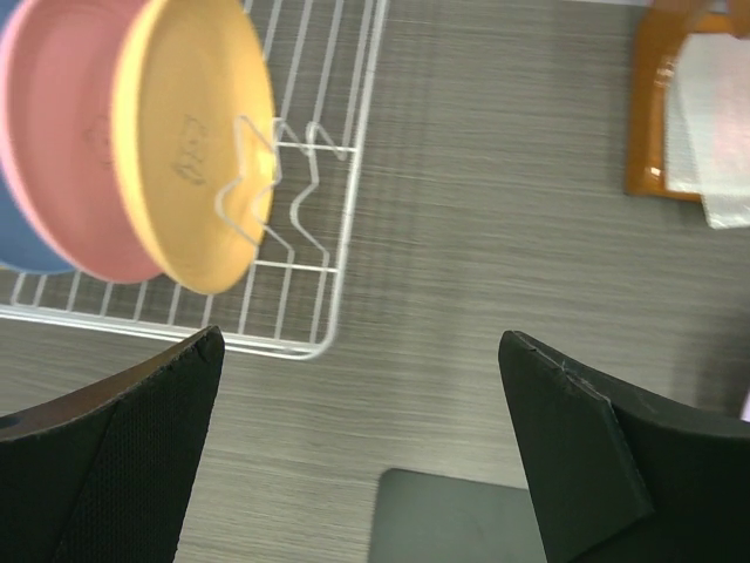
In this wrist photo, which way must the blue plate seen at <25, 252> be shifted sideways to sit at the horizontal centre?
right

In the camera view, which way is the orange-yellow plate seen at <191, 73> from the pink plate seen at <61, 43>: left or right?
right

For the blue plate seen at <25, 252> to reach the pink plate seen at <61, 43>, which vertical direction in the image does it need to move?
up

